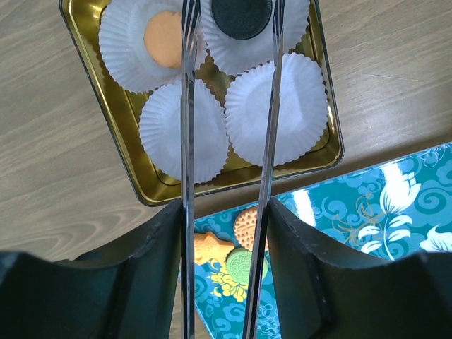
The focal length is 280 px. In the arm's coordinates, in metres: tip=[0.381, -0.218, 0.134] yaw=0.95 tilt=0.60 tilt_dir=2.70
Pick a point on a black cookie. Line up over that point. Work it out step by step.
Black cookie: at (241, 15)
Spot straight below the gripper: (240, 159)
Gap right in the image ≈ 0.002 m
Gap up in the image ≈ 0.112 m
Image right, in the arm's axes = (cos(yaw), sin(yaw)) = (cos(0.95), sin(0.95)) = (0.582, 0.813)
Image up, in the arm's axes = (-sin(yaw), cos(yaw)) = (-0.813, 0.582)
Move = gap right · image right + gap up · image up = 0.002 · (0.582, 0.813) + 0.112 · (-0.813, 0.582) = (-0.090, 0.067) m
Target = tip + move = (0.381, -0.218) + (-0.090, 0.067) = (0.291, -0.151) m
Length of the move = √((-0.090)² + 0.067²) = 0.112 m
Lined up before moving (within 0.02 m)? 0.112 ≥ 0.02, so no
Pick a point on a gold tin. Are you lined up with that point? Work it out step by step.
Gold tin: at (152, 194)
Spot straight below the gripper: (240, 159)
Gap right in the image ≈ -0.073 m
Gap up in the image ≈ -0.027 m
Image right, in the arm's axes = (cos(yaw), sin(yaw)) = (cos(0.95), sin(0.95)) = (0.582, 0.813)
Image up, in the arm's axes = (-sin(yaw), cos(yaw)) = (-0.813, 0.582)
Move = gap right · image right + gap up · image up = -0.073 · (0.582, 0.813) + (-0.027) · (-0.813, 0.582) = (-0.021, -0.075) m
Target = tip + move = (0.381, -0.218) + (-0.021, -0.075) = (0.360, -0.293) m
Length of the move = √((-0.021)² + (-0.075)²) = 0.078 m
Lined up (within 0.02 m)? 0.078 ≥ 0.02, so no
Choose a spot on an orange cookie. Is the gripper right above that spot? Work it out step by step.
Orange cookie: at (164, 39)
Spot straight below the gripper: (240, 159)
Gap right in the image ≈ -0.060 m
Gap up in the image ≈ 0.097 m
Image right, in the arm's axes = (cos(yaw), sin(yaw)) = (cos(0.95), sin(0.95)) = (0.582, 0.813)
Image up, in the arm's axes = (-sin(yaw), cos(yaw)) = (-0.813, 0.582)
Move = gap right · image right + gap up · image up = -0.060 · (0.582, 0.813) + 0.097 · (-0.813, 0.582) = (-0.114, 0.008) m
Target = tip + move = (0.381, -0.218) + (-0.114, 0.008) = (0.267, -0.210) m
Length of the move = √((-0.114)² + 0.008²) = 0.114 m
Lined up (within 0.02 m)? 0.114 ≥ 0.02, so no
